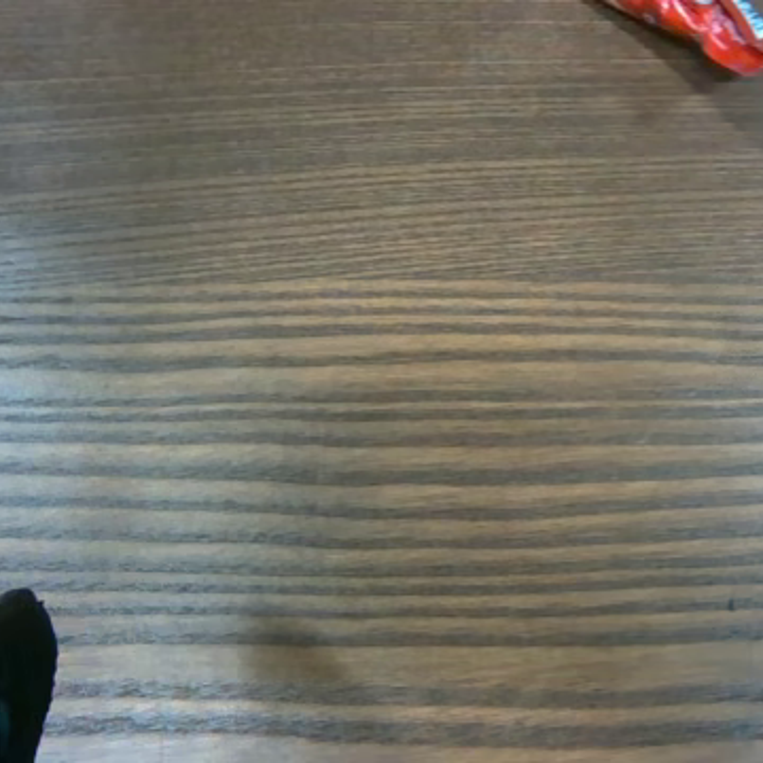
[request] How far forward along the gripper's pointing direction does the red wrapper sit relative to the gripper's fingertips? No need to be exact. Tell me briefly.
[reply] 0.16 m or so.
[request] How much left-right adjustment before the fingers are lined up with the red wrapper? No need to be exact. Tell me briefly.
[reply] Just about 0.08 m right.
